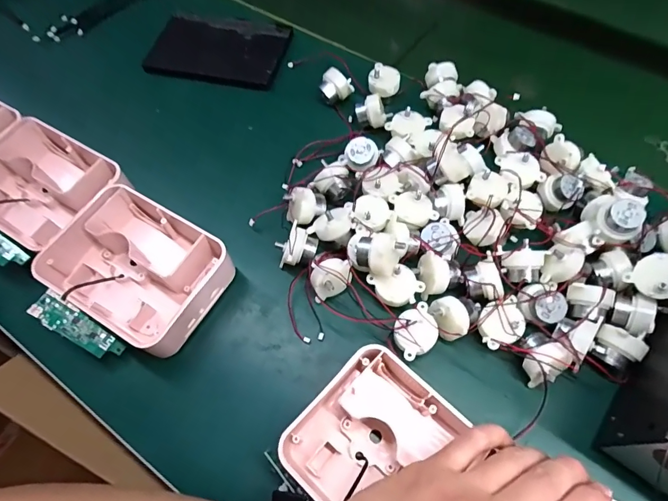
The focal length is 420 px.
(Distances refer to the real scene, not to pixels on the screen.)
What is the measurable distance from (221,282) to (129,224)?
0.112 m

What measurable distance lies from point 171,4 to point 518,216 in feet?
1.563

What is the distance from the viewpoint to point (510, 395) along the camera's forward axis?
314 millimetres

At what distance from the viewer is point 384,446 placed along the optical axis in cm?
29.2

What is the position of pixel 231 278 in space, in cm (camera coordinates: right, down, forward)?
(-8.7, 2.4, 35.8)

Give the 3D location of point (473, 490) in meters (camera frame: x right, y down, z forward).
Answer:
(0.075, 0.128, 0.225)

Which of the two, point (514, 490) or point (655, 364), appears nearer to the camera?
point (514, 490)

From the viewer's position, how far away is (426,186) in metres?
0.367

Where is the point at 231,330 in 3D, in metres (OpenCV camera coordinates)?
(-0.084, 0.065, 0.345)

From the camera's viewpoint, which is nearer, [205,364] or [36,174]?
[205,364]

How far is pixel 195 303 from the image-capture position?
12.71 inches

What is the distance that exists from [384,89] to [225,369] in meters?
0.304

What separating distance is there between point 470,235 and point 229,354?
0.712 ft

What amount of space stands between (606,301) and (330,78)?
1.026ft

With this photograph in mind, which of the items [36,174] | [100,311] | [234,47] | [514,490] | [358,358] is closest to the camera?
[514,490]

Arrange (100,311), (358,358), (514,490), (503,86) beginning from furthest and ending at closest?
(503,86), (100,311), (358,358), (514,490)

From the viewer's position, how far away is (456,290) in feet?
1.116

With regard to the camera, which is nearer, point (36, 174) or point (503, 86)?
point (36, 174)

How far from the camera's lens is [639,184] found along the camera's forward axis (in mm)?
357

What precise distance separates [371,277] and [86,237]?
0.795 ft

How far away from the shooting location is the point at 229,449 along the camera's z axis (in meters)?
0.320

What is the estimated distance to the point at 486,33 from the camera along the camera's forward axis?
532 millimetres

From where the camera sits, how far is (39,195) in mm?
398
